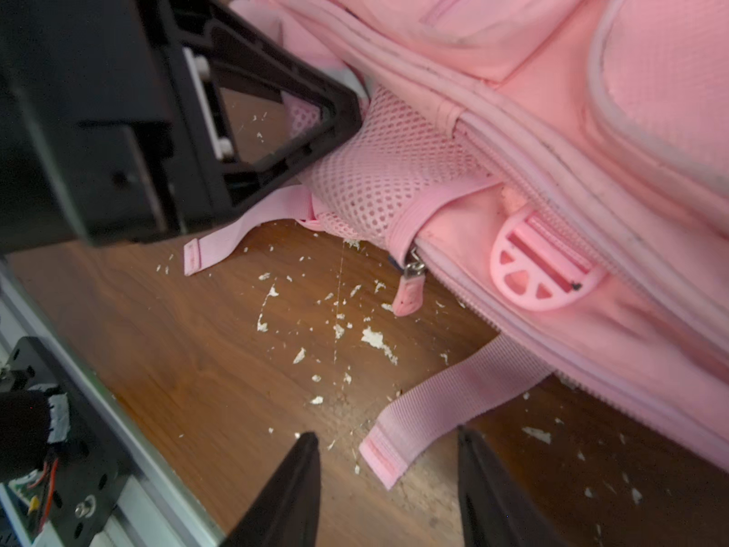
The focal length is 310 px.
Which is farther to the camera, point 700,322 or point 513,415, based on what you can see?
point 513,415

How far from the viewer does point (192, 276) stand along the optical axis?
259mm

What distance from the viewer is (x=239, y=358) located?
0.224 meters

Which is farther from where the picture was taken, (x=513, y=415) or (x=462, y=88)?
(x=513, y=415)

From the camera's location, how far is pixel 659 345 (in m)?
0.101

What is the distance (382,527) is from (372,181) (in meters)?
0.173

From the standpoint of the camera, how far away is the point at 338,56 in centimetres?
15.2

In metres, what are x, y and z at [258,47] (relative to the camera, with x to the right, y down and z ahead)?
(-0.041, -0.082, 0.120)

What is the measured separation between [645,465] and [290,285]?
21.4 cm

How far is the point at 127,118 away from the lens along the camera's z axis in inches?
3.35

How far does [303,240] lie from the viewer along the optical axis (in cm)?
22.8

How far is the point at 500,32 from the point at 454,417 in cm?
16.7

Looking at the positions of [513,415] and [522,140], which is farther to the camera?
[513,415]

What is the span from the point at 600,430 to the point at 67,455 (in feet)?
1.250

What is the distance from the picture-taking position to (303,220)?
8.27 inches

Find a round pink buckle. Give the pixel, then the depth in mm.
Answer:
(541, 265), 111 mm

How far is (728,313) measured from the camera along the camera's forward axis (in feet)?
0.288

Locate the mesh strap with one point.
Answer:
[382, 166]

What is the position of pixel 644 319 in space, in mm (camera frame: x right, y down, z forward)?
(96, 15, 103)
